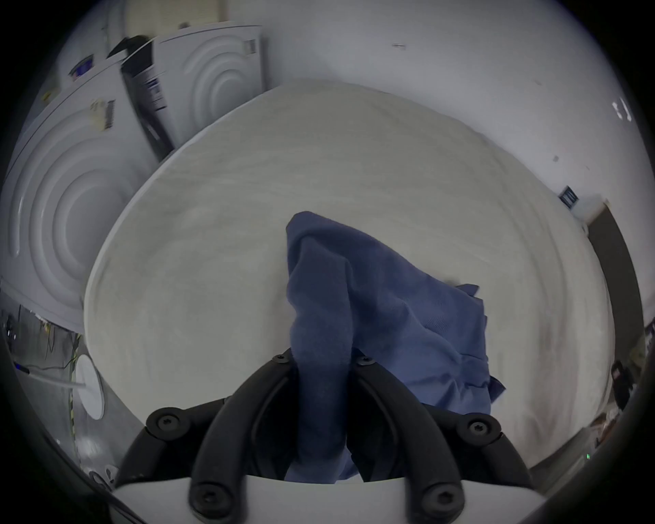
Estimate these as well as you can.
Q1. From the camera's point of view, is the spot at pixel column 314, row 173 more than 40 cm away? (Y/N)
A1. N

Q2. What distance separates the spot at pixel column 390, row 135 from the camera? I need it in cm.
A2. 35.5 cm

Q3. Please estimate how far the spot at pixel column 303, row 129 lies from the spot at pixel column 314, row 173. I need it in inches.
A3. 6.1 in

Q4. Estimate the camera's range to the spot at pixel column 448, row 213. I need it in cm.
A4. 26.1 cm

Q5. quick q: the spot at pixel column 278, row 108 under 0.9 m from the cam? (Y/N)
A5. Y

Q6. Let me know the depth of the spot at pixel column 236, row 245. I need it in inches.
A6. 8.4 in

